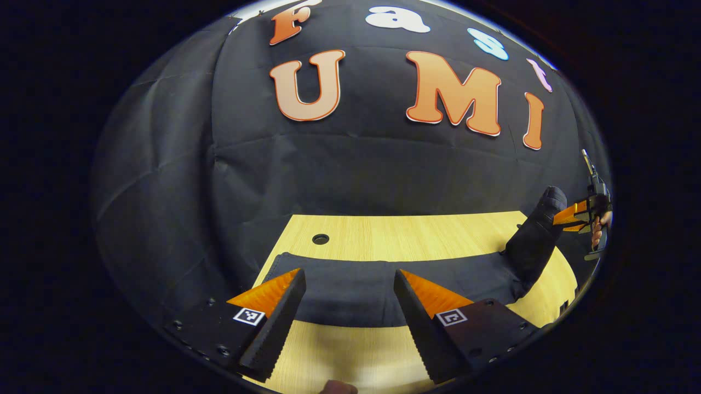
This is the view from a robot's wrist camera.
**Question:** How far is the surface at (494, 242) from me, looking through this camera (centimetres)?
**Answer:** 43.1

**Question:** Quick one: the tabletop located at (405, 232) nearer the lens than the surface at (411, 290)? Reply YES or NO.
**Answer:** NO

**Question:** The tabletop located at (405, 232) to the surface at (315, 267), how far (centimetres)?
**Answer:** 30.4

